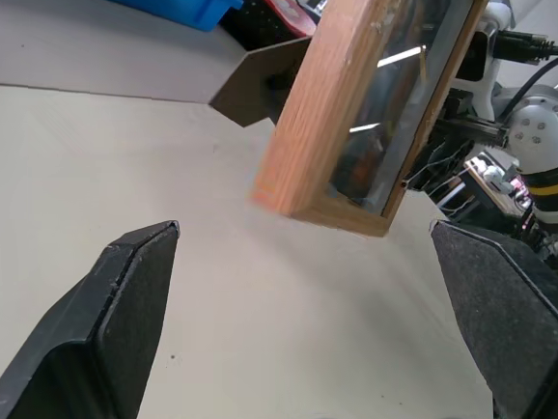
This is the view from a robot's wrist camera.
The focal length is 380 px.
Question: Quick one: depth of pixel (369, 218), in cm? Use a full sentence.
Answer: Pixel (369, 218) sits 21.4 cm from the camera.

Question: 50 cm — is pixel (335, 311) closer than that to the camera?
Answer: yes

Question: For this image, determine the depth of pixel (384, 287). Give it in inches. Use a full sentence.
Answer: Measured from the camera, pixel (384, 287) is 14.4 in away.

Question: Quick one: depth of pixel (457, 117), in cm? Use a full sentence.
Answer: Seen from the camera, pixel (457, 117) lies at a depth of 27.1 cm.

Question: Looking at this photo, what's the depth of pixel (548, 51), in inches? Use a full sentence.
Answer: Pixel (548, 51) lies at roughly 9.8 in from the camera.

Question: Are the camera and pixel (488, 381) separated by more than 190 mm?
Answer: no

